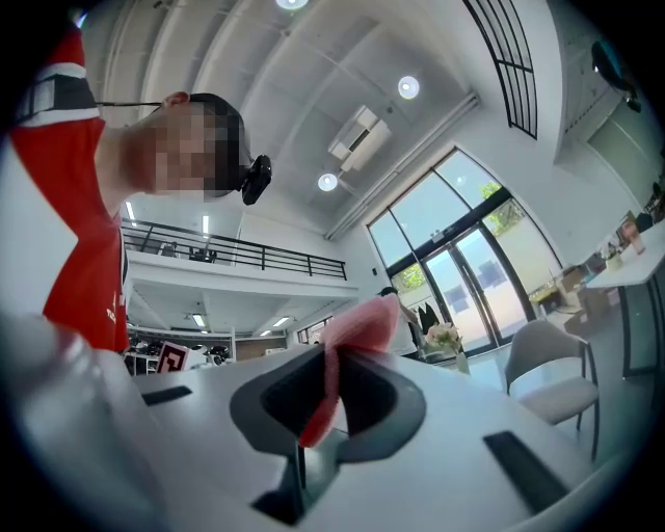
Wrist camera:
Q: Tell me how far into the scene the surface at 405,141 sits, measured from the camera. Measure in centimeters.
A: 343.9 centimeters
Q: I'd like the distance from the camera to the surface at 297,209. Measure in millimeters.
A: 5098 millimeters
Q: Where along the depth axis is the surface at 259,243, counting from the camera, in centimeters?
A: 380.0 centimeters
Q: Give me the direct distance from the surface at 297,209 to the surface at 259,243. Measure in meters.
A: 2.010 meters
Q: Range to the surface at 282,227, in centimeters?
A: 466.7 centimeters
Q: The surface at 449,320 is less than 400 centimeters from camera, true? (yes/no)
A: yes
